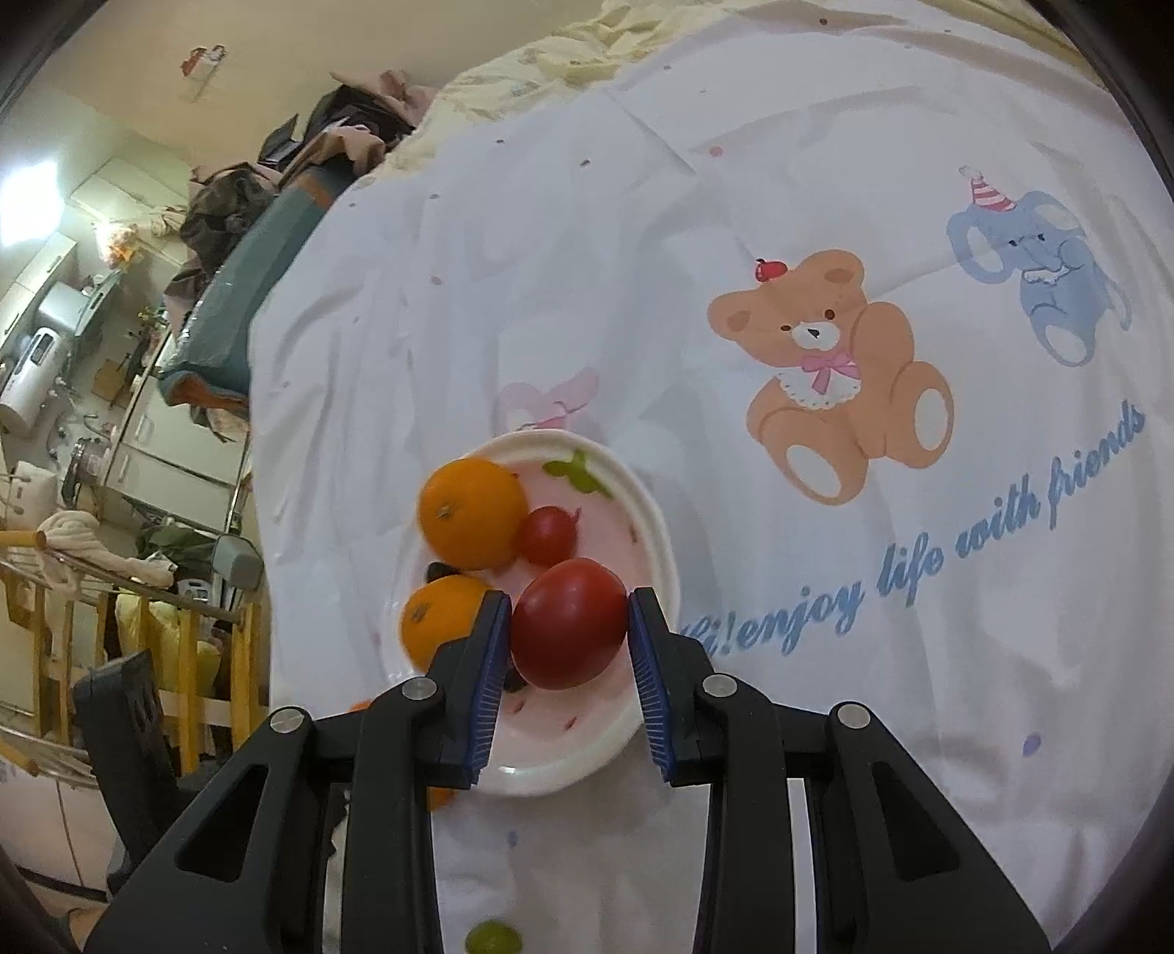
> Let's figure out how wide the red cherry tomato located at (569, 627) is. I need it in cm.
3.0 cm.
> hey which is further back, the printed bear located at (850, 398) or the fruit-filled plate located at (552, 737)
The fruit-filled plate.
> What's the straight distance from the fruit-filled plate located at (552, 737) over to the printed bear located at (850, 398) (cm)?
21.6 cm.
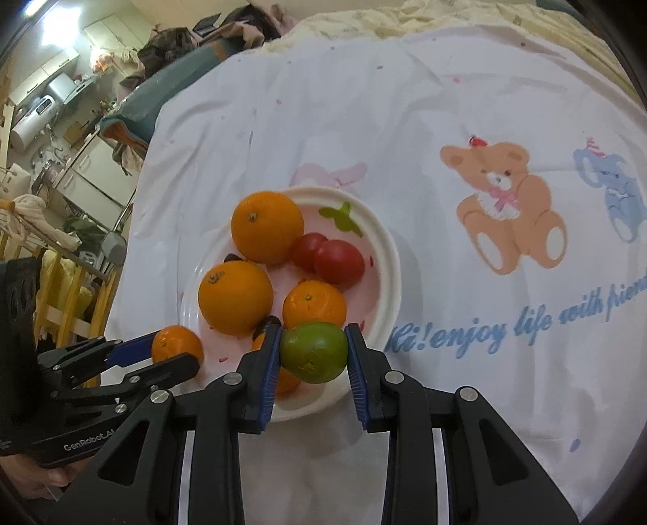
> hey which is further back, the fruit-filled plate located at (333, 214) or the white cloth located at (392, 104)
The white cloth.
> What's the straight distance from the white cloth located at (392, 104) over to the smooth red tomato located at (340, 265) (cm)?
22.4 cm.
